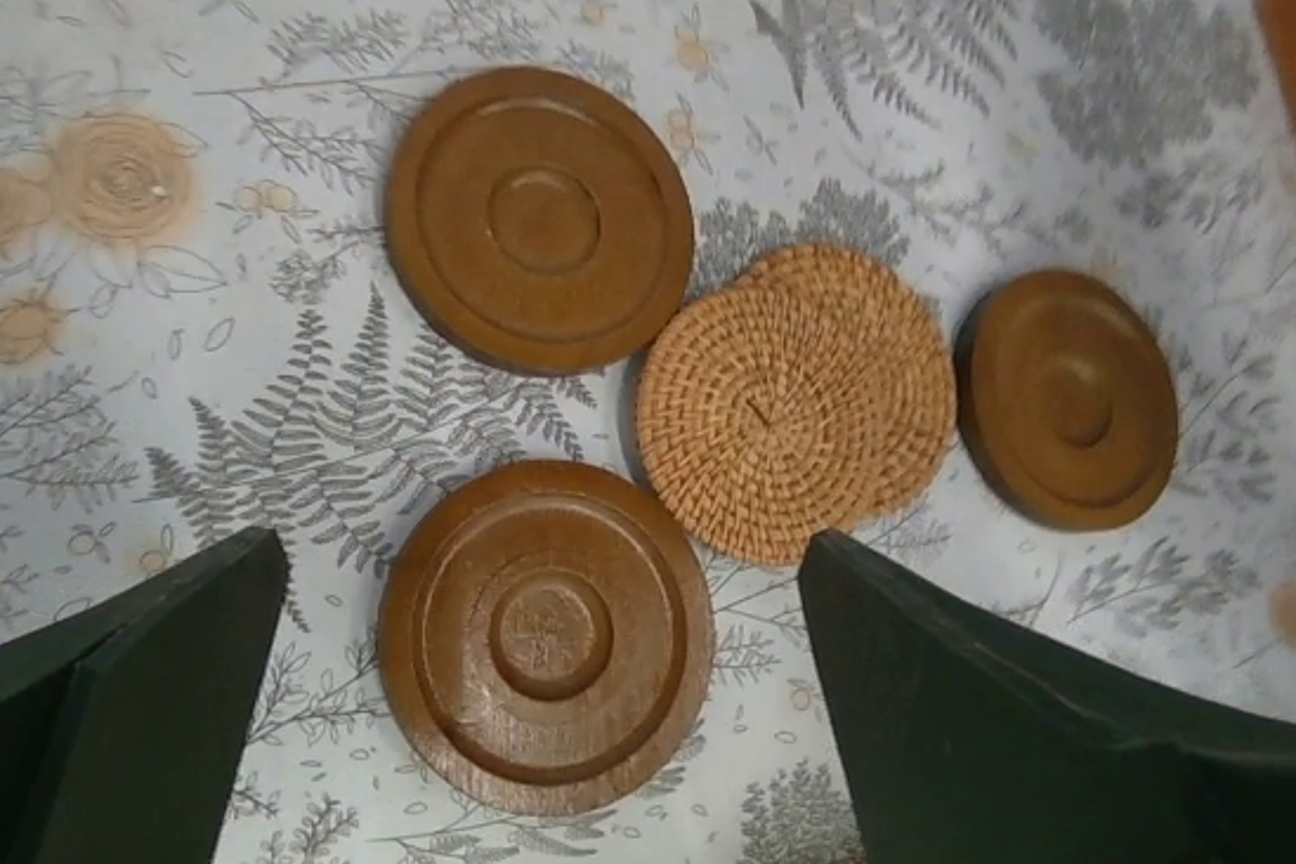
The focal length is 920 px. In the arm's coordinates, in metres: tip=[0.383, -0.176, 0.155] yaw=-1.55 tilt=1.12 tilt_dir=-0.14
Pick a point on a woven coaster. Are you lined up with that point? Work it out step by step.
Woven coaster: pixel (758, 404)
Going straight down, the gripper lands at: (403, 589)
Error right in the picture ≈ 0.120 m
Error up in the picture ≈ 0.067 m
Picture right, in the arm's axes = (cos(yaw), sin(yaw)) = (cos(-1.55), sin(-1.55)) = (0.021, -1.000)
Picture up, in the arm's axes = (-sin(yaw), cos(yaw)) = (1.000, 0.021)
Move = error right × picture right + error up × picture up = 0.120 × (0.021, -1.000) + 0.067 × (1.000, 0.021) = (0.070, -0.119) m
Goal = tip + move = (0.383, -0.176) + (0.070, -0.119) = (0.453, -0.295) m
Length of the move = √(0.070² + (-0.119)²) = 0.138 m
Lined up (within 0.02 m)? 0.138 ≥ 0.02, so no
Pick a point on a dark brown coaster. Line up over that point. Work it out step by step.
Dark brown coaster: pixel (1068, 393)
Going straight down, the gripper lands at: (403, 589)
Error right in the picture ≈ 0.268 m
Error up in the picture ≈ 0.084 m
Picture right, in the arm's axes = (cos(yaw), sin(yaw)) = (cos(-1.55), sin(-1.55)) = (0.021, -1.000)
Picture up, in the arm's axes = (-sin(yaw), cos(yaw)) = (1.000, 0.021)
Move = error right × picture right + error up × picture up = 0.268 × (0.021, -1.000) + 0.084 × (1.000, 0.021) = (0.090, -0.266) m
Goal = tip + move = (0.383, -0.176) + (0.090, -0.266) = (0.473, -0.442) m
Length of the move = √(0.090² + (-0.266)²) = 0.281 m
Lined up to begin with (within 0.02 m)? 0.281 ≥ 0.02, so no
